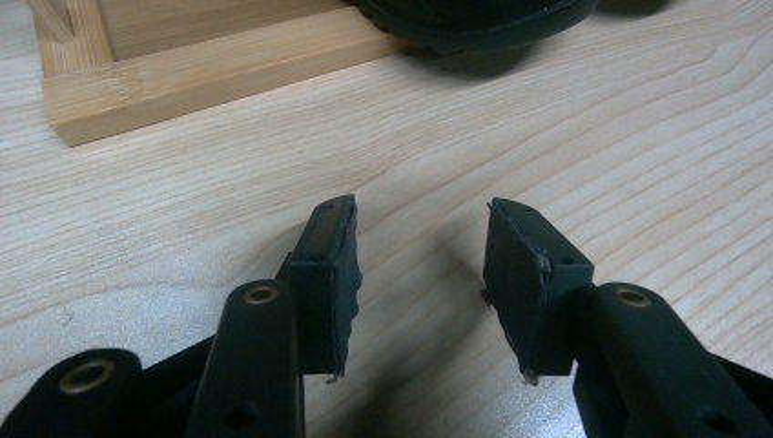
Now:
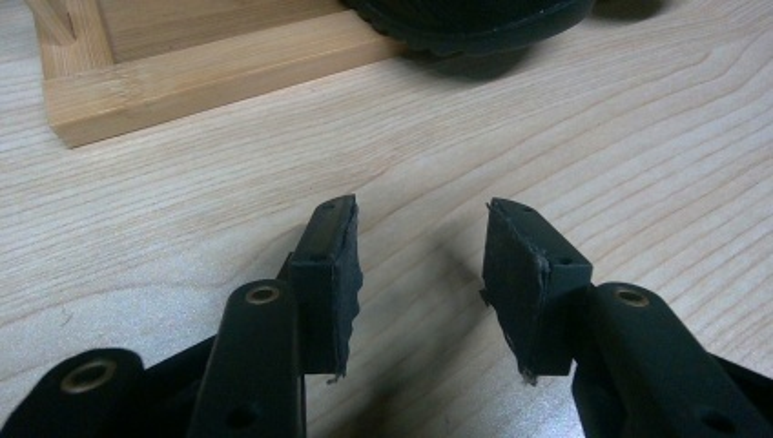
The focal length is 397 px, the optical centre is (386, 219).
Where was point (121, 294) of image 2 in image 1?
[121, 294]
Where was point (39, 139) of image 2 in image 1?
[39, 137]
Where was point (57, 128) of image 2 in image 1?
[57, 126]
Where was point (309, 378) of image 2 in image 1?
[307, 378]
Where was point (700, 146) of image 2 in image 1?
[705, 146]
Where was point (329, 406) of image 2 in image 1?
[328, 406]
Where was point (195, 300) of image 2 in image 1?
[196, 300]
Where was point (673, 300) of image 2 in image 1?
[675, 301]
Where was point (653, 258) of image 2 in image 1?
[655, 259]
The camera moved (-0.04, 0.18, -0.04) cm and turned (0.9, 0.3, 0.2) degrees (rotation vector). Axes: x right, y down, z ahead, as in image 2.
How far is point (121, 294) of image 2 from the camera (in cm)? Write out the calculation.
Match in image 1: (121, 294)
Lens distortion: small
Corrected for the turn = (121, 294) rotated by (-0.9, -0.3, -0.2) degrees = (117, 302)
Shift in y = 302 - 294 = 8 px, too small to triangulate
Depth by eye ≈ 10.2 cm
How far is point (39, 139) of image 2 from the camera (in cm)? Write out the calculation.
Match in image 1: (39, 137)
Lens distortion: small
Corrected for the turn = (39, 137) rotated by (-0.9, -0.3, -0.2) degrees = (36, 144)
Shift in y = 144 - 139 = 5 px, too small to triangulate
Depth by eye ≈ 12.3 cm
